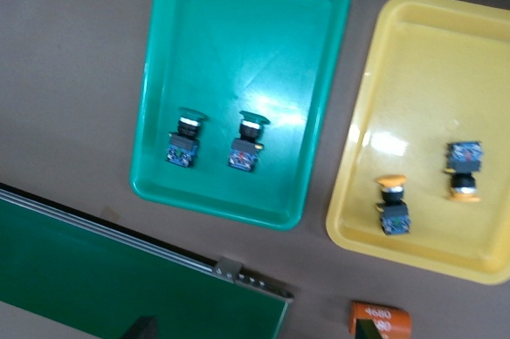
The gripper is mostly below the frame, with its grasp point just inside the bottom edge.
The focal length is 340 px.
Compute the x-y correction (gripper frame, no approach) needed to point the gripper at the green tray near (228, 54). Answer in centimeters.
6.0 cm left; 23.1 cm up
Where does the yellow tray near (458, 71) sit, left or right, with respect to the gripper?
Right
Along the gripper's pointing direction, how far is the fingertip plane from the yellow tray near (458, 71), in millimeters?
298 mm
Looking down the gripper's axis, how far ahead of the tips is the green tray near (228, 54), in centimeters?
33.0 cm
